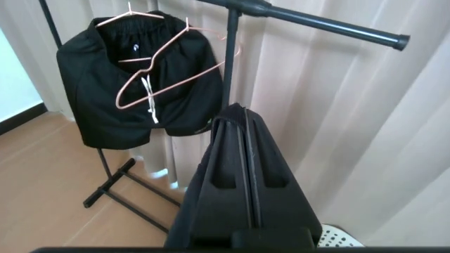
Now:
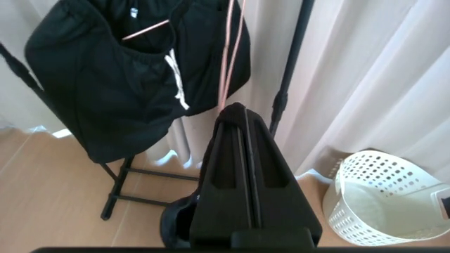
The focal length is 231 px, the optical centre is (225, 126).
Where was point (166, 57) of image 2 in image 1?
[142, 78]
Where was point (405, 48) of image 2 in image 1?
[347, 128]
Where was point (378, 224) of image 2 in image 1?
out of view
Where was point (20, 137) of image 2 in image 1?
[63, 121]
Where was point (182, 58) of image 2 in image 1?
[161, 84]
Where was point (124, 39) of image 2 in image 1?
[119, 61]
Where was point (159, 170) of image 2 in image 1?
[148, 182]
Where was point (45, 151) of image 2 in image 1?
[73, 137]
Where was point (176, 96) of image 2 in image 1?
[149, 110]
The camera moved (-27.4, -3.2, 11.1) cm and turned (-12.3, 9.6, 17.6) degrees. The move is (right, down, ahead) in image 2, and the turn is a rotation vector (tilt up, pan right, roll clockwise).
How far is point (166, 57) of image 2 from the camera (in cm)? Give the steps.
In image 1: (142, 78)
Lens distortion: small
With the camera's turn undone = (142, 78) rotated by (12.3, -9.6, -17.6) degrees = (68, 56)
Disparity in x = 68 - 166 = -98 px
Pixels from centre = 68 - 225 = -157 px
Depth = (focal length * move right - pixels from centre * move ahead) / disparity = (231 * (-27.4) - (-157) * 11.1) / (-98) = (-6329.4 - (-1742.7)) / (-98) = -4586.7 / (-98) = 46.8 cm
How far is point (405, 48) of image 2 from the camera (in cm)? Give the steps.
In image 1: (347, 128)
Lens distortion: small
With the camera's turn undone = (347, 128) rotated by (12.3, -9.6, -17.6) degrees = (293, 50)
Disparity in x = 293 - 405 = -112 px
Pixels from centre = 293 - 225 = 68 px
Depth = (focal length * move right - pixels from centre * move ahead) / disparity = (231 * (-27.4) - 68 * 11.1) / (-112) = (-6329.4 - 754.8) / (-112) = -7084.2 / (-112) = 63.3 cm
